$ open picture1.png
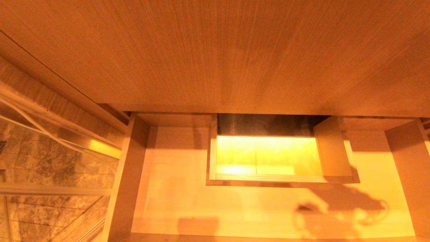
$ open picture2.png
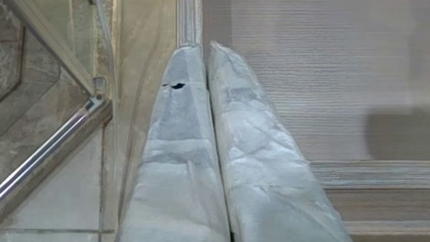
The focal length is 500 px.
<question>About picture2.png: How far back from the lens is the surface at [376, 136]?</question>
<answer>44.8 centimetres</answer>
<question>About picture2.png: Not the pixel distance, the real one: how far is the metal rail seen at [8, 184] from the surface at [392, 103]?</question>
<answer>46.5 centimetres</answer>
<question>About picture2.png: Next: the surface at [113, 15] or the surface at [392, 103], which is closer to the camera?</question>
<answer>the surface at [392, 103]</answer>
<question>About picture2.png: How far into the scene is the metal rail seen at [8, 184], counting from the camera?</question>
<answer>62.1 centimetres</answer>
